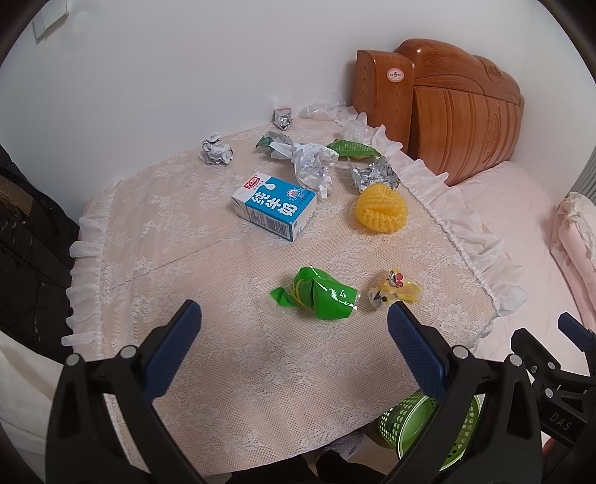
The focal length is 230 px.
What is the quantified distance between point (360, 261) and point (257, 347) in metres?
0.165

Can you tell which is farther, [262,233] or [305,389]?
[262,233]

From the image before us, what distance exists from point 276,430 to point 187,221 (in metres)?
0.320

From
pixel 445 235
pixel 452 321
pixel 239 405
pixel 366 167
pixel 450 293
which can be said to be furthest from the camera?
pixel 366 167

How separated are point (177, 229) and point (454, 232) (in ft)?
1.434

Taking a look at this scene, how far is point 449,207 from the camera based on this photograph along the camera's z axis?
1.056ft

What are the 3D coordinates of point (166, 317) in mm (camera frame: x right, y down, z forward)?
(-164, 97, 254)

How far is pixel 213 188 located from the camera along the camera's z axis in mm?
379

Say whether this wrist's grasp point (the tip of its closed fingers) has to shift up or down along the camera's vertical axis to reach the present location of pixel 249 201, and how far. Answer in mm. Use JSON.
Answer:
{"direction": "up", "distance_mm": 91}

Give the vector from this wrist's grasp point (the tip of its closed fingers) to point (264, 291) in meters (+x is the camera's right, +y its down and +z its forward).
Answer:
(-0.034, 0.024, 0.140)

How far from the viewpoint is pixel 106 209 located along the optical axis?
1.214ft

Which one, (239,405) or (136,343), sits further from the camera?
(136,343)

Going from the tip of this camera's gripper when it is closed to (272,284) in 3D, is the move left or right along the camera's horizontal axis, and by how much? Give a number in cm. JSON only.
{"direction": "left", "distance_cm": 2.5}

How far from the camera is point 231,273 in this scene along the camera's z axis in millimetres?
288

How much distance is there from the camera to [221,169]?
40.9cm

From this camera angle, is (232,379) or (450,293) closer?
(232,379)

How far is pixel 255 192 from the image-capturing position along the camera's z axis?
12.26 inches

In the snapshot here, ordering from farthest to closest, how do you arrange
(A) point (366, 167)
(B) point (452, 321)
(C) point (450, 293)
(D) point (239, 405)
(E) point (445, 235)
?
(A) point (366, 167) > (E) point (445, 235) > (C) point (450, 293) > (B) point (452, 321) > (D) point (239, 405)

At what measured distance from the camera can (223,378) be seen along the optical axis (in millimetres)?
212

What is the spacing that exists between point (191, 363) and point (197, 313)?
17.5 centimetres

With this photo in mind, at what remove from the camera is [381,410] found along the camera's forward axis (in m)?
0.181

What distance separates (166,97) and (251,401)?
52.5cm

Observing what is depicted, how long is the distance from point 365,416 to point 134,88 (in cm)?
62.2

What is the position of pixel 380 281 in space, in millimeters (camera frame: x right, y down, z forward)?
(104, 46, 258)

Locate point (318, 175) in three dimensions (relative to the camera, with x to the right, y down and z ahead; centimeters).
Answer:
(3.9, -10.5, 34.8)

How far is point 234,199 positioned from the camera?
316 millimetres

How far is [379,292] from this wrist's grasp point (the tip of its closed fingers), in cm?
13.8
